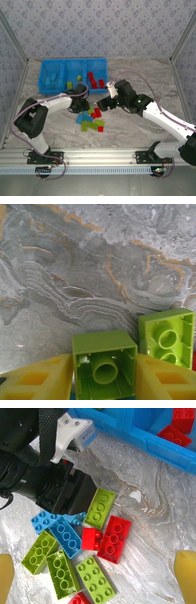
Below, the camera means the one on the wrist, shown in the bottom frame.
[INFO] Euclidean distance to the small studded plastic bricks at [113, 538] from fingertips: 184 millimetres
